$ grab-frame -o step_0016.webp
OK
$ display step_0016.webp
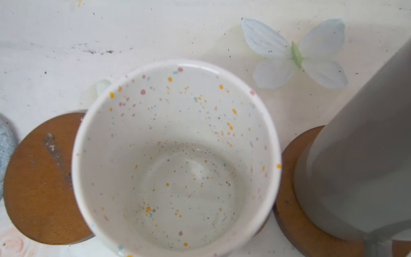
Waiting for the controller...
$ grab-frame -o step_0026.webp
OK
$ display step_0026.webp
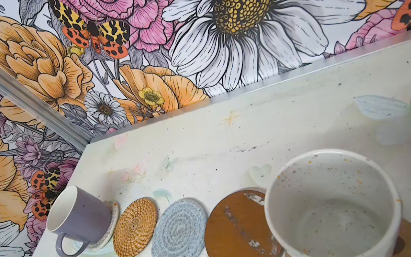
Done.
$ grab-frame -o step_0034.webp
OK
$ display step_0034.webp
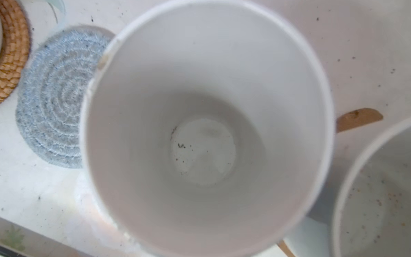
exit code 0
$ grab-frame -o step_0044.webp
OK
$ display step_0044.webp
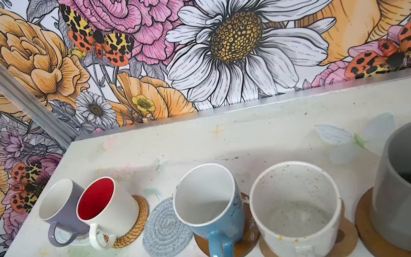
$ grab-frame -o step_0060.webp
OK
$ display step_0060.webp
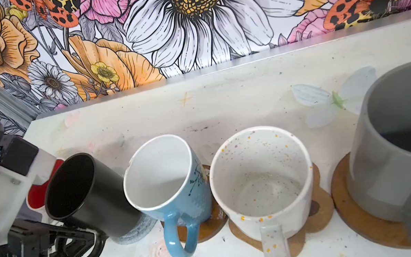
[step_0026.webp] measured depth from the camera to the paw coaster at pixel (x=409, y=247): 21.0cm
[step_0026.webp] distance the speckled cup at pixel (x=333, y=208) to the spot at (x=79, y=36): 53.8cm
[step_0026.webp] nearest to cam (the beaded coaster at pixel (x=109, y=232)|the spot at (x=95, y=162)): the beaded coaster at pixel (x=109, y=232)
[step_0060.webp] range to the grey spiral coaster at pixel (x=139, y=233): 32.1cm
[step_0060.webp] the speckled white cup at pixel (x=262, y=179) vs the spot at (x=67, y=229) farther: the speckled white cup at pixel (x=262, y=179)
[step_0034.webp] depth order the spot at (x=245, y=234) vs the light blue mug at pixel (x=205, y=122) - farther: the light blue mug at pixel (x=205, y=122)
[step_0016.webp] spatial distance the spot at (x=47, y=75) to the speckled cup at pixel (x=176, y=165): 17.3cm
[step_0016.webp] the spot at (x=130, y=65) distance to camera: 24.9cm
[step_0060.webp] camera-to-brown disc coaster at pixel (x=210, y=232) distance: 28.2cm
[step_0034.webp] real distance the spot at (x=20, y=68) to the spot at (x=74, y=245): 14.7cm
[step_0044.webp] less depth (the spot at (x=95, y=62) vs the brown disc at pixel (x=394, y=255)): the brown disc at pixel (x=394, y=255)
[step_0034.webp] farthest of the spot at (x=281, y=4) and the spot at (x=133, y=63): the spot at (x=281, y=4)
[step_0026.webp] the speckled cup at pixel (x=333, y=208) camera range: 25.0cm
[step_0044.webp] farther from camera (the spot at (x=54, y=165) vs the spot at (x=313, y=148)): the spot at (x=54, y=165)
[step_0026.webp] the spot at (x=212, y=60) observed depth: 48.7cm
